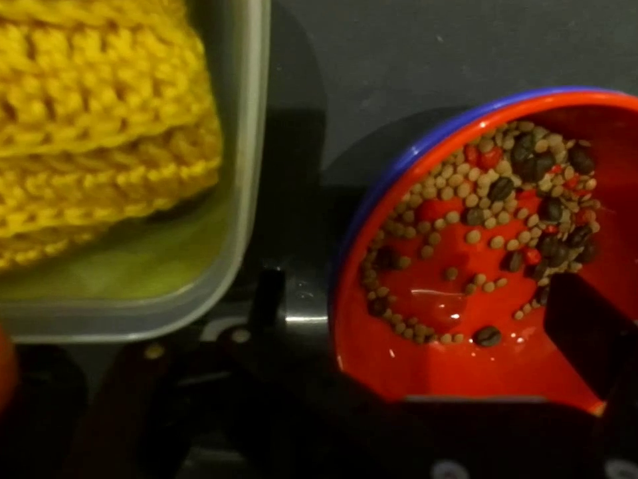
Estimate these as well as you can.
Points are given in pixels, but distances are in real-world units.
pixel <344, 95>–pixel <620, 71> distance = 0.106 m
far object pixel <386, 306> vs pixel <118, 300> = pixel <386, 306>
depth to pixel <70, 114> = 0.100 m
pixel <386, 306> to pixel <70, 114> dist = 0.141 m
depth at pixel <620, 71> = 0.183 m
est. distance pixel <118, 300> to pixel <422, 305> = 0.125 m
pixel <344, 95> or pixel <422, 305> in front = pixel <344, 95>
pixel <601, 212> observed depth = 0.197 m
